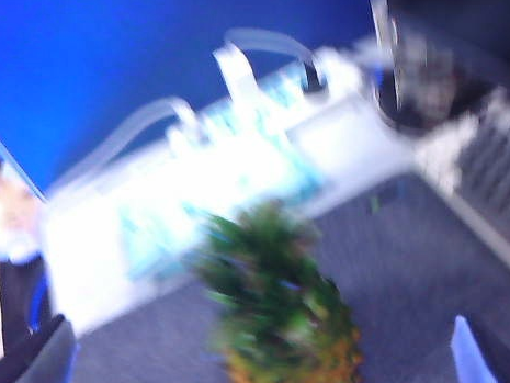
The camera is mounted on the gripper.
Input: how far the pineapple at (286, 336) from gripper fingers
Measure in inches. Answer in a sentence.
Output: Measured at the fingertips, my distance to the pineapple at (286, 336) is 9.7 in.
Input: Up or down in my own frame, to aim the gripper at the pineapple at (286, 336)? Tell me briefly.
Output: It's down in the gripper's frame.
